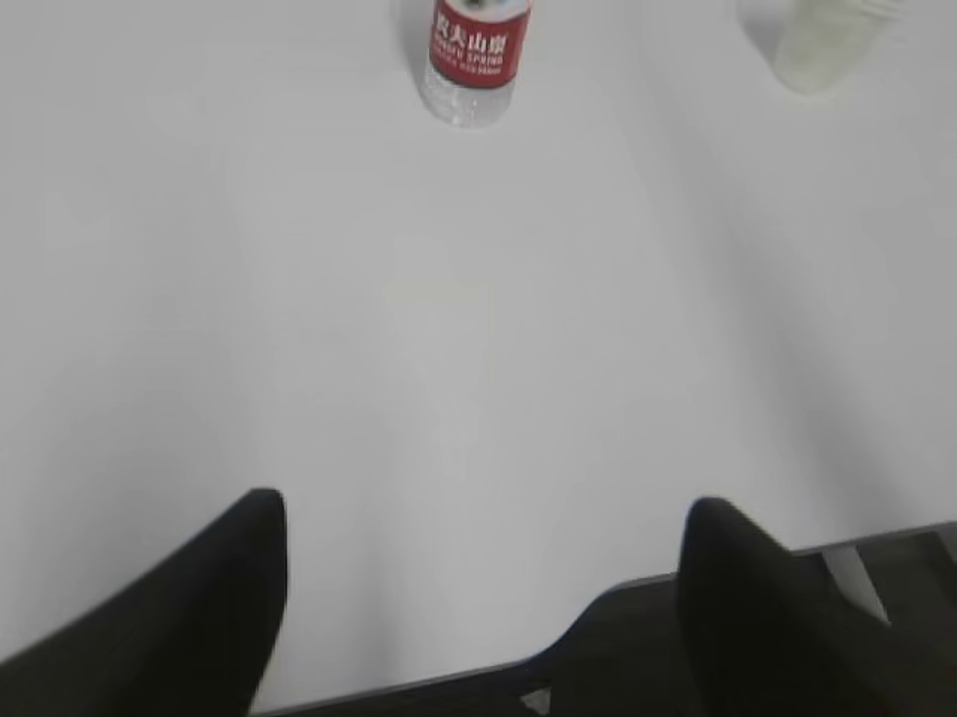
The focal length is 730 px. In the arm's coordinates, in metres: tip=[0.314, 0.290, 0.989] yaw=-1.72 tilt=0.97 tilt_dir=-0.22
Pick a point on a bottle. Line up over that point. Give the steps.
Bottle: at (476, 41)
Going straight down, the gripper lands at: (425, 713)
Error right in the image ≈ 0.008 m
Error up in the image ≈ 0.361 m
Image right, in the arm's axes = (cos(yaw), sin(yaw)) = (cos(-1.72), sin(-1.72)) = (-0.149, -0.989)
Image up, in the arm's axes = (-sin(yaw), cos(yaw)) = (0.989, -0.149)
Move = error right × image right + error up × image up = 0.008 × (-0.149, -0.989) + 0.361 × (0.989, -0.149) = (0.356, -0.062) m
Target = tip + move = (0.314, 0.290) + (0.356, -0.062) = (0.670, 0.228) m
Distance to move = √(0.356² + (-0.062)²) = 0.361 m
Lined up to begin with (within 0.02 m)? 0.361 ≥ 0.02, so no
